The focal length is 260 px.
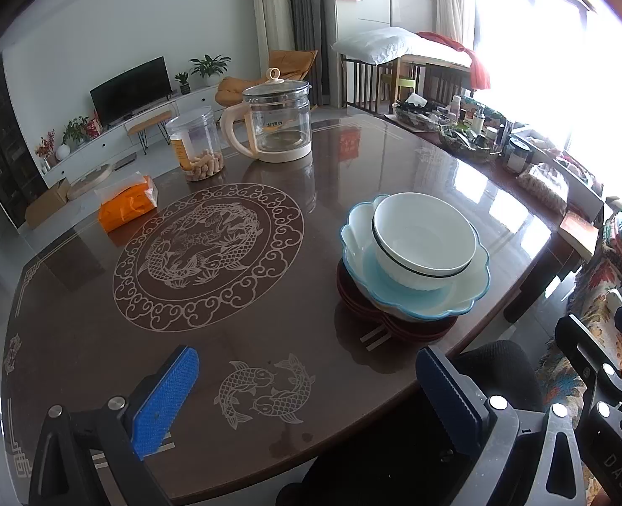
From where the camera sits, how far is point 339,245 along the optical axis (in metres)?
0.393

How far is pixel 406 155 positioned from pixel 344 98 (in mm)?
2151

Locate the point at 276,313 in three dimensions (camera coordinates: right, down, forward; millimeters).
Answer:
(-43, 76, 318)

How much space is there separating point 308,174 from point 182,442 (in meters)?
0.524

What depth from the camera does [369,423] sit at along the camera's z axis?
0.229 meters

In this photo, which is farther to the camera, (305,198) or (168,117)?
(168,117)

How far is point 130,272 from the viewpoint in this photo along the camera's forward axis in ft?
1.241

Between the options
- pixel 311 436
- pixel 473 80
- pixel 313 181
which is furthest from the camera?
pixel 473 80

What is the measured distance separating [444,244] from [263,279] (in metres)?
0.239

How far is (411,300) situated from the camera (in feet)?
0.779

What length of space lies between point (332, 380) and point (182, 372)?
8.01 inches

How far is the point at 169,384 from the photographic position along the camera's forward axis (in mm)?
80

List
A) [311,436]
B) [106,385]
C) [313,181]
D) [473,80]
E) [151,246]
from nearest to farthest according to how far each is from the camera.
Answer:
[311,436] → [106,385] → [151,246] → [313,181] → [473,80]

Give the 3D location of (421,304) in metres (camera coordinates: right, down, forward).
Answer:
(0.110, 0.050, 0.234)

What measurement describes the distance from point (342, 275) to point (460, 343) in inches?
7.06

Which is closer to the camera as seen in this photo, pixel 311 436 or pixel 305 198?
pixel 311 436

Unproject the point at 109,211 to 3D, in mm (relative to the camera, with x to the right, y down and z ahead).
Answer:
(-447, -104, 441)

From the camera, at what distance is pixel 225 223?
1.455ft

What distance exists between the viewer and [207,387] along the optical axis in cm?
25.2

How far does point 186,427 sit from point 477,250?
395mm

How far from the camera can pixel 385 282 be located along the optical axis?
25.1 centimetres

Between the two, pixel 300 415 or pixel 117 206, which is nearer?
pixel 300 415

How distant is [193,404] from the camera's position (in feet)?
0.777
